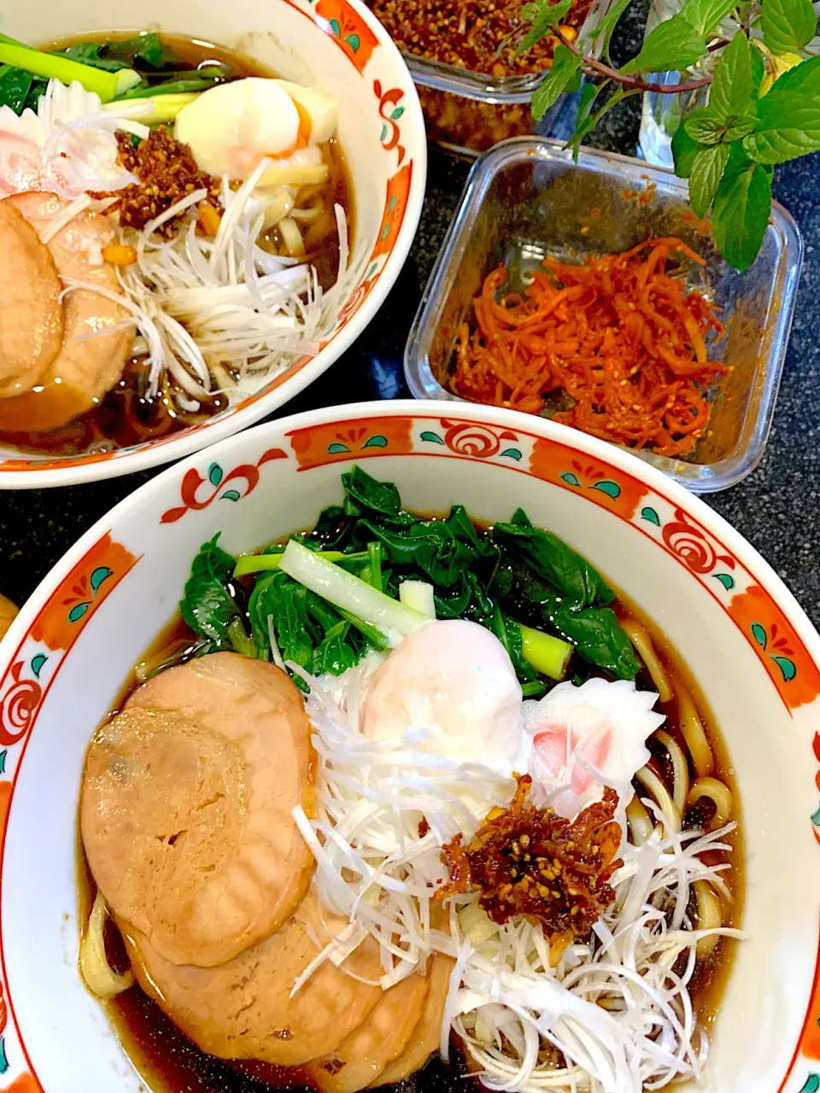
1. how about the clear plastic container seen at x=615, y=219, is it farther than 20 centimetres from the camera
yes
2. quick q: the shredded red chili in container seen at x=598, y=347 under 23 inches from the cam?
yes
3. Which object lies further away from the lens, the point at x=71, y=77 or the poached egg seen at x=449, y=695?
the point at x=71, y=77
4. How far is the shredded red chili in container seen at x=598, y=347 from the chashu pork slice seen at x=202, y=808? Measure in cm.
roughly 20.6 centimetres
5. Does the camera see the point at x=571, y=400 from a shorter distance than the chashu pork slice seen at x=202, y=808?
no
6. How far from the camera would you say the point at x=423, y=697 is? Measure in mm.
roughly 308 millimetres
